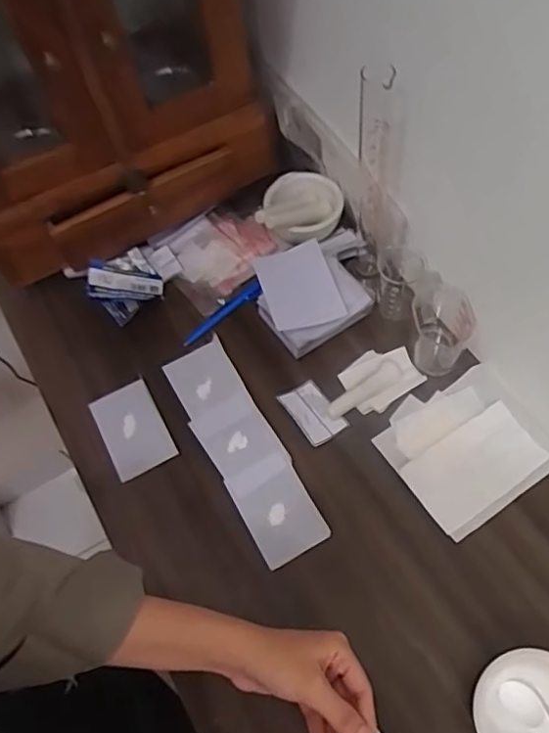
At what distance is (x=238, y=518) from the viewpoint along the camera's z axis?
0.596 metres

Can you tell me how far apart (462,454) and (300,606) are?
22.9 cm

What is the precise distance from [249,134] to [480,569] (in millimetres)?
575

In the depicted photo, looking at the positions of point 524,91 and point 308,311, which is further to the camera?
point 308,311

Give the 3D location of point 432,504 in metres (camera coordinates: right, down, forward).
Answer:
(0.162, 0.142, 0.578)

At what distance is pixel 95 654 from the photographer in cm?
39.2

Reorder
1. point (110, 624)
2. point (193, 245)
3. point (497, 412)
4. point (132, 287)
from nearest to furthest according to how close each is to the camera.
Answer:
1. point (110, 624)
2. point (497, 412)
3. point (132, 287)
4. point (193, 245)

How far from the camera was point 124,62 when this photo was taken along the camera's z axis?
64.1 centimetres

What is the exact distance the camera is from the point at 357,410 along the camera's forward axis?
25.35 inches

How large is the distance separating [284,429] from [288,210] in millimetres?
287

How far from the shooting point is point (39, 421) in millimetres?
1262

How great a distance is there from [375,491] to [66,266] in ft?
1.567

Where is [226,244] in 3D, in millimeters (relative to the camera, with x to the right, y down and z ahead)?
(-60, -155, 766)

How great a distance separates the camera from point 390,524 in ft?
1.896

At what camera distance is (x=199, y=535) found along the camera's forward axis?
23.32 inches

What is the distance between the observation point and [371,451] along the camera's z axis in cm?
62.0

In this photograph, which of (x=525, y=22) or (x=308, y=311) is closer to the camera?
(x=525, y=22)

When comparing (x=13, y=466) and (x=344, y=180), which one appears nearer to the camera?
(x=344, y=180)

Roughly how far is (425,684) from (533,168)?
1.655ft

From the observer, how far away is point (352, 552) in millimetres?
570

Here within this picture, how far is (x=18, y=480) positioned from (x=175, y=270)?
892 mm

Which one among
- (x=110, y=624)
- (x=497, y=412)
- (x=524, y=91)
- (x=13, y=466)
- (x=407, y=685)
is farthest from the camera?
(x=13, y=466)

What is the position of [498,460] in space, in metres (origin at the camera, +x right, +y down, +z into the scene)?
(0.235, 0.099, 0.590)
